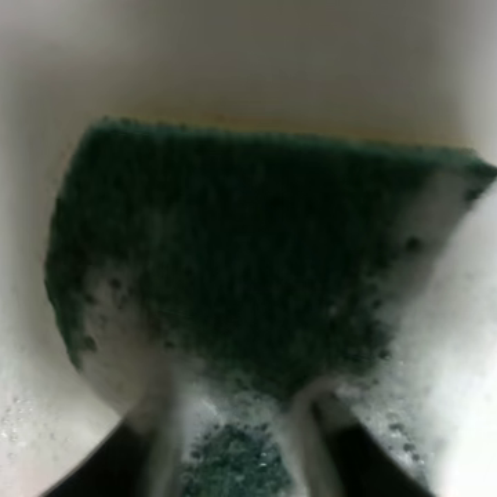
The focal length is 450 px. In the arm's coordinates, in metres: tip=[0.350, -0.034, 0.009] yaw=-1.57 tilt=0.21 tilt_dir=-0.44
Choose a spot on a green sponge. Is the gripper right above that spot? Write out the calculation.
Green sponge: at (245, 218)
Spot straight below the gripper: (236, 407)
Error right in the picture: about 0.000 m
Error up in the picture: about 0.043 m
Picture right, in the arm's axes = (cos(yaw), sin(yaw)) = (cos(-1.57), sin(-1.57)) = (0.001, -1.000)
Picture up, in the arm's axes = (-sin(yaw), cos(yaw)) = (1.000, 0.001)
Move = error right * picture right + error up * picture up = 0.000 * (0.001, -1.000) + 0.043 * (1.000, 0.001) = (0.043, 0.000) m
Goal = tip + move = (0.350, -0.034) + (0.043, 0.000) = (0.393, -0.034) m
Length of the move = sqrt(0.043^2 + 0.000^2) = 0.043 m
Lined up (within 0.02 m)? 0.043 >= 0.02, so no
